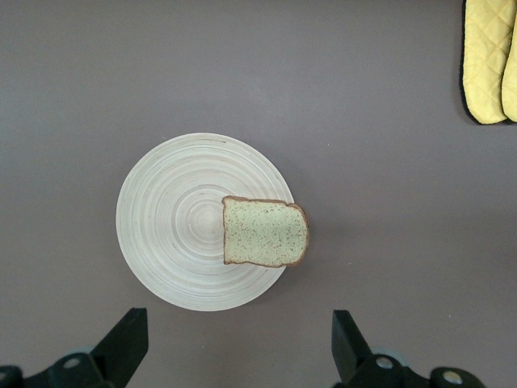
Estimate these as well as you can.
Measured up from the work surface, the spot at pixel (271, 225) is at 5 cm.
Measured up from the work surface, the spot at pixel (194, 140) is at 4 cm.
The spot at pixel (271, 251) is 5 cm above the work surface.
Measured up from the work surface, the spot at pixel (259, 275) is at 3 cm.
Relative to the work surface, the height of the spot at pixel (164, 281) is 2 cm.
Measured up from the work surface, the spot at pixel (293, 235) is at 6 cm.
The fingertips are 39 cm off the work surface.
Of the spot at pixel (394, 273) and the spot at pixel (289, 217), the spot at pixel (289, 217) is higher.
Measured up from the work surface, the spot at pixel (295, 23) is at 0 cm.
